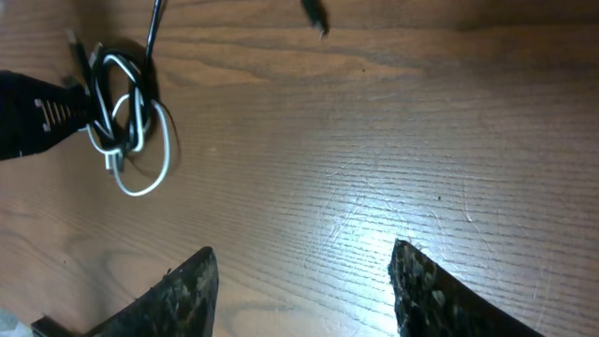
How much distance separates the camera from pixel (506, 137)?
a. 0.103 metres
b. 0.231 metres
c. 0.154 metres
c
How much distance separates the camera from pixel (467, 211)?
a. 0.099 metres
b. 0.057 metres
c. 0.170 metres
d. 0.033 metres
c
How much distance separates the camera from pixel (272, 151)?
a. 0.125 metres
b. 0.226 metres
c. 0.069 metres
b
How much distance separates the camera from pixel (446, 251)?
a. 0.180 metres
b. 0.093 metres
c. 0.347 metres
a
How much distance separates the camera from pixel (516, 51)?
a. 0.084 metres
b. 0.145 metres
b
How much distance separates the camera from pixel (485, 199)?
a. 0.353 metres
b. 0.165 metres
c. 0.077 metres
b
